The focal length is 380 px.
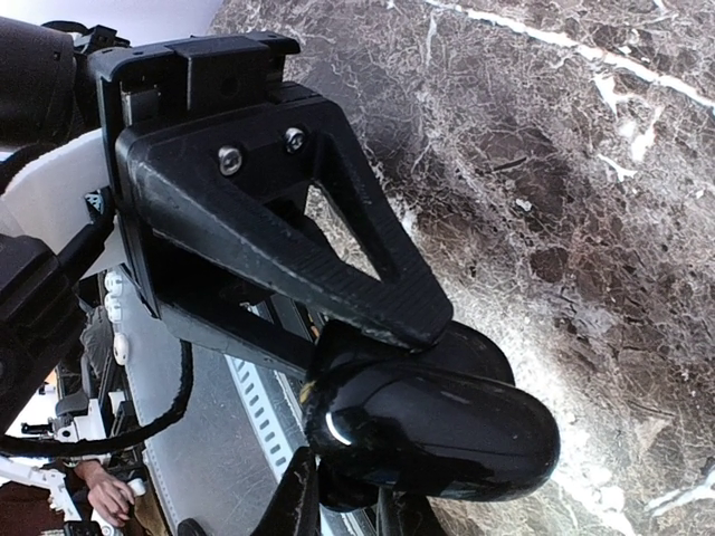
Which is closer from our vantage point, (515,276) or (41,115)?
(41,115)

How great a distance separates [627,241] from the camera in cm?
12.4

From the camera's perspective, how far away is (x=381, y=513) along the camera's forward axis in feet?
0.21

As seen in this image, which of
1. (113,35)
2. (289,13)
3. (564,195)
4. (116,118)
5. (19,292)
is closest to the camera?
(19,292)

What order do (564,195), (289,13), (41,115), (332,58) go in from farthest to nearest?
(289,13) > (332,58) > (564,195) > (41,115)

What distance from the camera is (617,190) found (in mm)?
127

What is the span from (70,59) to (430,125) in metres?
0.18

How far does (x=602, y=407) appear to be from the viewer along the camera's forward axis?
0.13m

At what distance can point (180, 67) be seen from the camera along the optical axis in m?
0.08

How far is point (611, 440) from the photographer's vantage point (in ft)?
0.40

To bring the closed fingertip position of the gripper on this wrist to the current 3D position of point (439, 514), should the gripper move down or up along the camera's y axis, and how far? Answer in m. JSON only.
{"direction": "down", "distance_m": 0.083}

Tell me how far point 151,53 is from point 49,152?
0.05 metres

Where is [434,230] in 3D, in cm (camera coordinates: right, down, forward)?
(4.4, -1.9, 19.0)

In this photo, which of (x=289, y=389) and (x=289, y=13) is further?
(x=289, y=13)

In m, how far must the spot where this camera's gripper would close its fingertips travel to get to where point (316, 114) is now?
0.10

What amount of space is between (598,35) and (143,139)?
0.609 ft

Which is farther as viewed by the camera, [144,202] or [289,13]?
[289,13]

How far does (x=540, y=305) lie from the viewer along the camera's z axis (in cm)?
15.1

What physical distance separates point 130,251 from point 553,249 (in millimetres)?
164

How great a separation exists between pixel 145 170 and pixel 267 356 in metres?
0.06

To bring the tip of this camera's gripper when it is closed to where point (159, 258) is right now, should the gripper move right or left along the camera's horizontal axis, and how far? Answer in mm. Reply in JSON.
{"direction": "left", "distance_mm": 55}

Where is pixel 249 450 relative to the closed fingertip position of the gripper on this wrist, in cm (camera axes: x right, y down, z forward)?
(-8.5, 10.6, 20.6)

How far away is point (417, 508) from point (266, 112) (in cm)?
10.2

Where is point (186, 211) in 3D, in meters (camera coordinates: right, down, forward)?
(-0.035, -0.012, 0.078)

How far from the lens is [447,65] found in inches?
7.23

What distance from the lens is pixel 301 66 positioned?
273 mm

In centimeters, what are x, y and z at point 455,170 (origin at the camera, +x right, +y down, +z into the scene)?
(5.4, -4.9, 18.2)
